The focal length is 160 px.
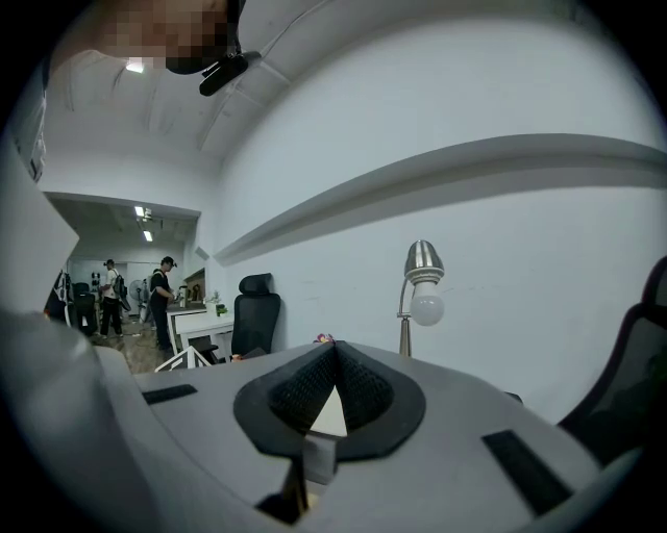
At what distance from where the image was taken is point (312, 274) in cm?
95.0

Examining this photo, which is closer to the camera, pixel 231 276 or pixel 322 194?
pixel 322 194

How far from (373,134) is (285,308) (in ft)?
3.860

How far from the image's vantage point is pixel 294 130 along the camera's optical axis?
907 mm

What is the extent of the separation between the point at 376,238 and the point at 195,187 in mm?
2662

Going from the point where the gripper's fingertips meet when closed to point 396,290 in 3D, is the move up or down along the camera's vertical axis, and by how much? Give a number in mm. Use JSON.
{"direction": "down", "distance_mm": 57}

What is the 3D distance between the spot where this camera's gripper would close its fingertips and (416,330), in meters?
0.642

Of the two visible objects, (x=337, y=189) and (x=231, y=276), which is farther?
(x=231, y=276)

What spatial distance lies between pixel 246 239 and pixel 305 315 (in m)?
0.914

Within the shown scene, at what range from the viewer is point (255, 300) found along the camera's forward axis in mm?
1157

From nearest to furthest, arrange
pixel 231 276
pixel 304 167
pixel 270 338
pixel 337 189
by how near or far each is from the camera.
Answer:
pixel 337 189 → pixel 304 167 → pixel 270 338 → pixel 231 276

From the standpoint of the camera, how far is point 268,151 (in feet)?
3.578

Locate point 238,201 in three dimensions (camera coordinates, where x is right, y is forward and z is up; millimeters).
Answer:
(-964, 1372, 647)

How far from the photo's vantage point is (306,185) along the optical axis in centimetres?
78.6

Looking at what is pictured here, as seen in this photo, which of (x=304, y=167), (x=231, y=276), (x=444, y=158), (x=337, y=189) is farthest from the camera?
(x=231, y=276)

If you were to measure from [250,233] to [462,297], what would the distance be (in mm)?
1412

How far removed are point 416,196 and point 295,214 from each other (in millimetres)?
686

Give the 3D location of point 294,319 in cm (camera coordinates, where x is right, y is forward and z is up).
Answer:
(-27.8, 104.9, -37.2)

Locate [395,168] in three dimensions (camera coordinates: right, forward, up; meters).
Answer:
(0.245, 0.548, 0.392)

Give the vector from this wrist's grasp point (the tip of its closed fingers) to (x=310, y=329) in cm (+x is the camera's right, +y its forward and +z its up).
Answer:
(-14.8, 85.2, -35.4)

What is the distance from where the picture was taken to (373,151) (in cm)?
56.7

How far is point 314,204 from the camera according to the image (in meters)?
0.833

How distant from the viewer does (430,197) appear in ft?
1.869

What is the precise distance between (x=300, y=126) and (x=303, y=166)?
0.401 m

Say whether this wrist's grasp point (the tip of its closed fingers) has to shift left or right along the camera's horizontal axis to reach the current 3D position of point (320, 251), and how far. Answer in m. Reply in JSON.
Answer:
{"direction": "left", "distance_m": 0.074}

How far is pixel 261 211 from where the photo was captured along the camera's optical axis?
1.060 meters

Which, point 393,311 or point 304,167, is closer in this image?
point 393,311
